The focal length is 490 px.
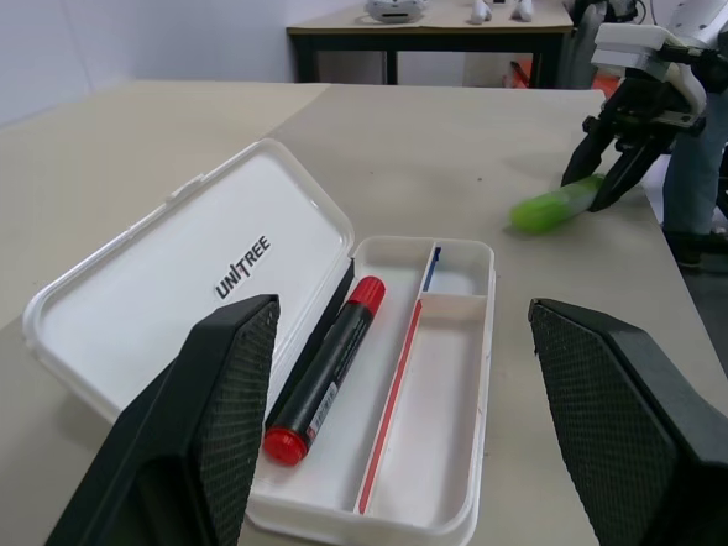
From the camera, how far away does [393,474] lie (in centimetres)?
18.7

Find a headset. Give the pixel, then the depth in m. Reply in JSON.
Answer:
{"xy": [396, 3], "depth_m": 1.252}

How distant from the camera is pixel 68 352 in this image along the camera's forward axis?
0.15 metres

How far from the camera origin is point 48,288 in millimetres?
153

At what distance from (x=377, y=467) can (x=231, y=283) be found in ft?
0.33

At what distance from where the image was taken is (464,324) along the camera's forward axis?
0.26m

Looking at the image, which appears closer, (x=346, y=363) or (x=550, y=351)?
(x=550, y=351)

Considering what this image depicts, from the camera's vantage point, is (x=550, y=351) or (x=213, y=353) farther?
(x=550, y=351)

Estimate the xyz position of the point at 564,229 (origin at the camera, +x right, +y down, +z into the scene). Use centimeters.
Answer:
(14.2, -3.1, 34.3)

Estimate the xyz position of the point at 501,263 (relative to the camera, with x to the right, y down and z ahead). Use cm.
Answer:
(8.8, -0.6, 31.2)

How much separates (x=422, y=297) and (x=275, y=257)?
0.08 metres

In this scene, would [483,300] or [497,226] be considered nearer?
[483,300]

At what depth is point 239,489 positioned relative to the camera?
0.245 ft

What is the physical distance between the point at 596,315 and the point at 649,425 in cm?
2.7

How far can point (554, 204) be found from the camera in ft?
1.12

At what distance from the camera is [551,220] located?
0.34 metres

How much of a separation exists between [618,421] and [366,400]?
0.529ft

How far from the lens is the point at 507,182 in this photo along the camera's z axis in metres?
0.42
